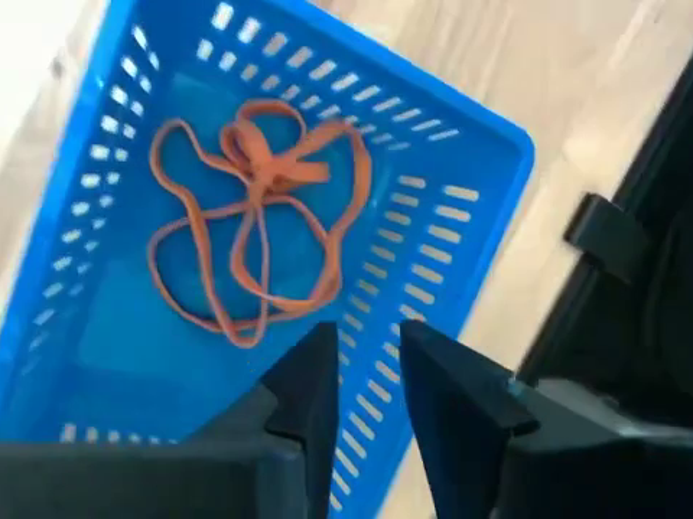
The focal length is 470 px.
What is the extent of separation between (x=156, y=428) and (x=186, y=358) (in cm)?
2.8

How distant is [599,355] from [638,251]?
5.7 cm

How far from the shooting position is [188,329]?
6.37 inches

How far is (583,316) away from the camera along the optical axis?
0.791 feet

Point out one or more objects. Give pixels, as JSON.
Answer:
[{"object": "blue plastic mesh basket", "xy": [464, 216]}]

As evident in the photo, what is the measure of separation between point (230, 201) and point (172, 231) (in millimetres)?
22

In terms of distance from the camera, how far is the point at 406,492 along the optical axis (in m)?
0.229

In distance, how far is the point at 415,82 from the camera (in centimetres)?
11.7

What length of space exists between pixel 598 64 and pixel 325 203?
0.141 meters

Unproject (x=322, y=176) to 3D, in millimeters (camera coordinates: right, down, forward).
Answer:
(-8, -28, 157)

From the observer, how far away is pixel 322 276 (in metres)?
0.172

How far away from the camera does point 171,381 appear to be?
16.4 centimetres

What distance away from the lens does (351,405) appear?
165mm

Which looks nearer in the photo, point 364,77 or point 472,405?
point 472,405

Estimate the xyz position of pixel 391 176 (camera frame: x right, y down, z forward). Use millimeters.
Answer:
(17, -31, 177)

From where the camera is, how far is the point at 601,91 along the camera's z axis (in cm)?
21.5

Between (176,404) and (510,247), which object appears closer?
(176,404)

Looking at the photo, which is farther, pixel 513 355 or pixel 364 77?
pixel 513 355
